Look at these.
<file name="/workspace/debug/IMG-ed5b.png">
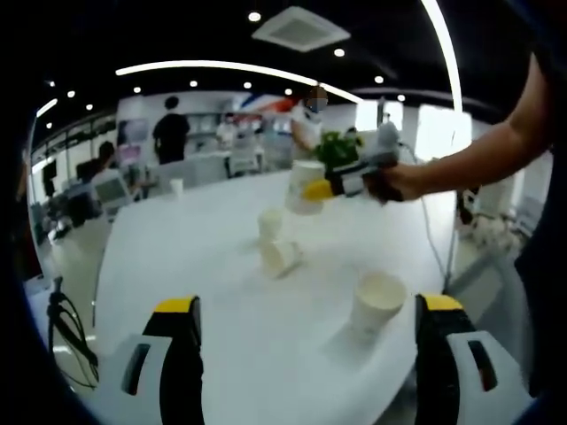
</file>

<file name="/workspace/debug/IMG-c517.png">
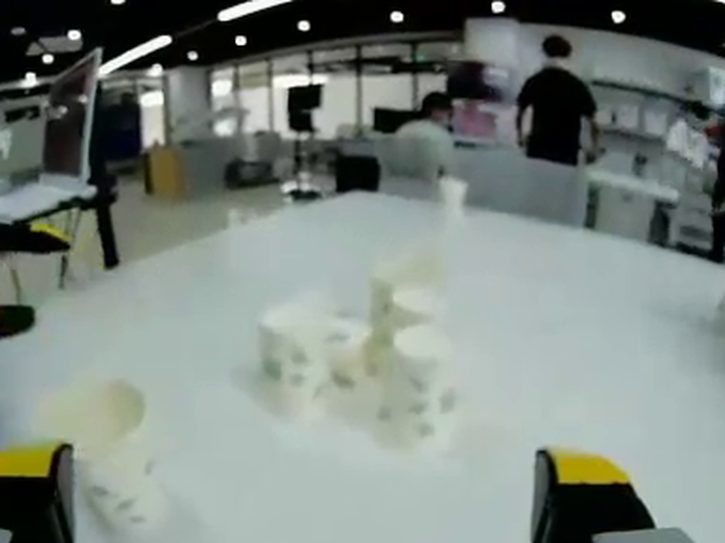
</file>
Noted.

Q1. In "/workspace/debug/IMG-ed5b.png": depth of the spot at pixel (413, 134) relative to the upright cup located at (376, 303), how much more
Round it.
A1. Along the optical axis, the spot at pixel (413, 134) lies beyond the upright cup located at (376, 303) by 4.7 m.

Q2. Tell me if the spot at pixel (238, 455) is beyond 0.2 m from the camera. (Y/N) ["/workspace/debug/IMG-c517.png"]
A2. Y.

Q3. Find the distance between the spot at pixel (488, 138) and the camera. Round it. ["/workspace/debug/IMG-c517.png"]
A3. Along the camera's viewing axis, the spot at pixel (488, 138) is 3.0 m out.

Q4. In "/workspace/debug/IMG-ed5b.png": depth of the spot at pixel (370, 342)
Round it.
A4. The spot at pixel (370, 342) is at a depth of 0.2 m.

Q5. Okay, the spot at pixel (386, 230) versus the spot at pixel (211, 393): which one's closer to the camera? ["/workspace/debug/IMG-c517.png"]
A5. Weighing the spot at pixel (386, 230) against the spot at pixel (211, 393) for camera distance, the nearer is the spot at pixel (211, 393).

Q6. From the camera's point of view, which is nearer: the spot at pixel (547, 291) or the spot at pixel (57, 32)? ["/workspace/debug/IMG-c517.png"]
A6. Between the spot at pixel (547, 291) and the spot at pixel (57, 32), the one closer to the camera is the spot at pixel (547, 291).

